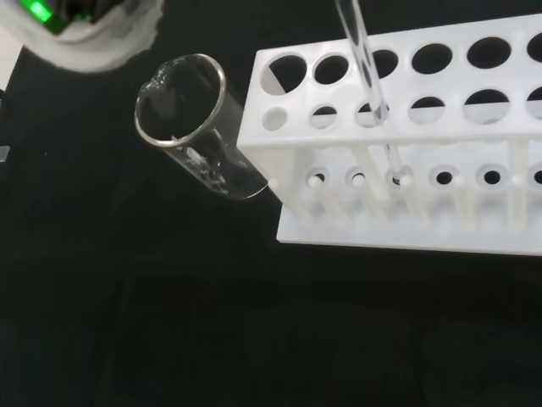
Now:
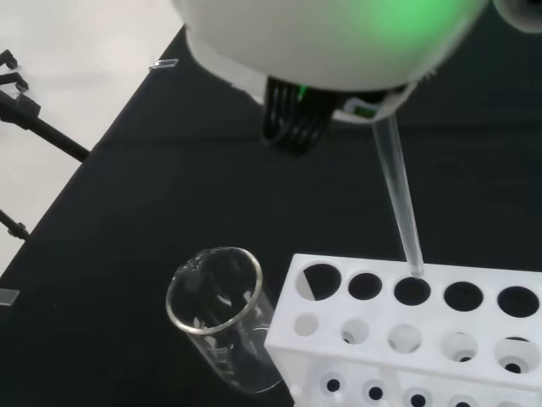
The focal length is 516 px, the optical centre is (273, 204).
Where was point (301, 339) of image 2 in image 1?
[272, 134]
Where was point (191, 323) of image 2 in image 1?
[167, 140]
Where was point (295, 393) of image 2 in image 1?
[274, 186]
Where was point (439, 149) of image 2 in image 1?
out of view
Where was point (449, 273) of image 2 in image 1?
[415, 38]
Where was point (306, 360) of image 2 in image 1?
[282, 155]
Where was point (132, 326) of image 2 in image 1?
[122, 159]
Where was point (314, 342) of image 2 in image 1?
[284, 134]
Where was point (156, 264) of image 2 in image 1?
[132, 97]
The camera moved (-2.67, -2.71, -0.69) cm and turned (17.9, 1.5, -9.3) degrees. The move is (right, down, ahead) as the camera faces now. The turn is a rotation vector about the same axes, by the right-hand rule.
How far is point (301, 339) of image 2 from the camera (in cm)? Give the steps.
Same point in image 1: (272, 134)
Lens distortion: small
Corrected for the turn = (272, 134) rotated by (-17.9, -1.5, 9.3) degrees = (257, 296)
Shift in x = 257 − 301 = -44 px
Pixels from centre = 257 − 273 = -16 px
Depth = (focal length × move right − pixels from centre × move ahead) / shift = (516 × (-2.67) − (-16) × (-0.69)) / (-44) = (-1377.72 − 11.04) / (-44) = -1388.76 / (-44) = 31.6 cm
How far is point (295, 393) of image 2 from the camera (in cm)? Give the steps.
Same point in image 1: (274, 186)
Lens distortion: small
Corrected for the turn = (274, 186) rotated by (-17.9, -1.5, 9.3) degrees = (250, 350)
Shift in x = 250 − 295 = -45 px
Pixels from centre = 250 − 273 = -23 px
Depth = (focal length × move right − pixels from centre × move ahead) / shift = (516 × (-2.67) − (-23) × (-0.69)) / (-45) = (-1377.72 − 15.87) / (-45) = -1393.59 / (-45) = 31.0 cm
